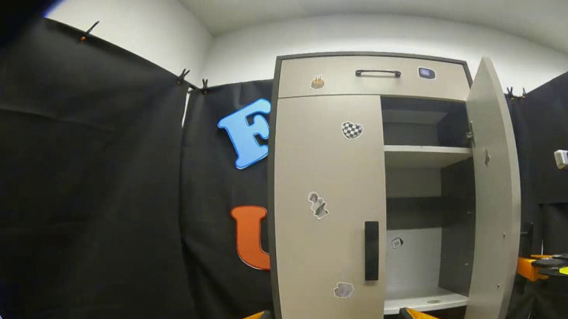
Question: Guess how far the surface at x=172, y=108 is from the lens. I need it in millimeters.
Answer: 980 millimeters

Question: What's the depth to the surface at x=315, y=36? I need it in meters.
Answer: 1.38 meters

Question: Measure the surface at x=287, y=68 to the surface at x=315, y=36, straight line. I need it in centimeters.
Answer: 101 centimeters

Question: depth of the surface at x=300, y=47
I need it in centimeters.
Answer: 138 centimeters

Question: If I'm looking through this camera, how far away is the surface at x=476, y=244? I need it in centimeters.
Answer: 40 centimeters

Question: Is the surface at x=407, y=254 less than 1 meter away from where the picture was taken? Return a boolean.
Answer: true

